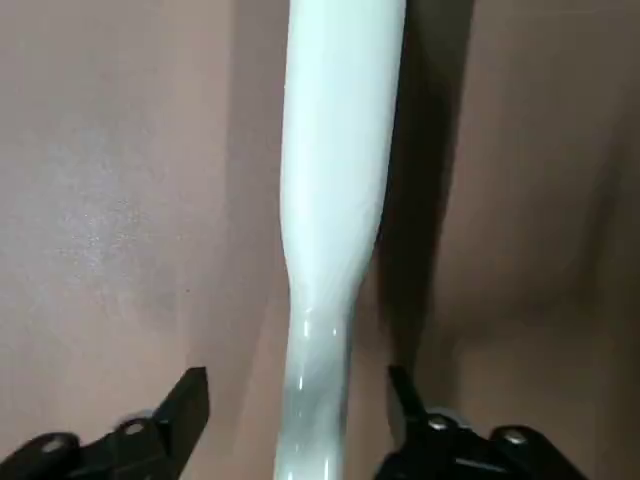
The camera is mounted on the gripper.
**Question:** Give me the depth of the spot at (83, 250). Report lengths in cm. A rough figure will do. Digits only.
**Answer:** 20

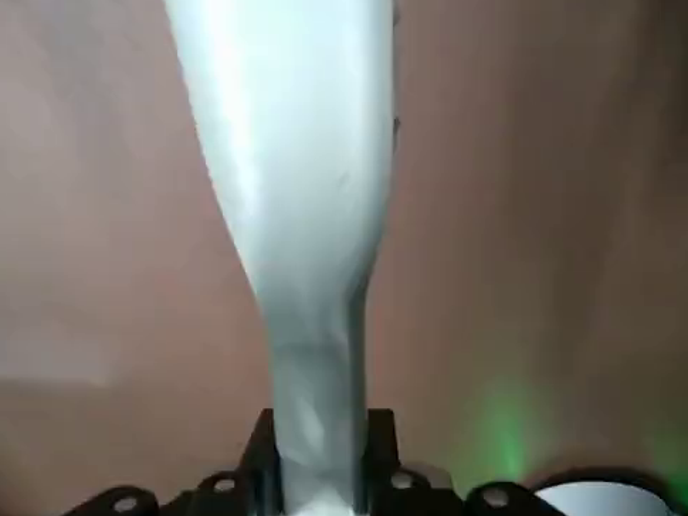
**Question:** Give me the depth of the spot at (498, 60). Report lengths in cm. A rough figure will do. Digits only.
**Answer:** 27

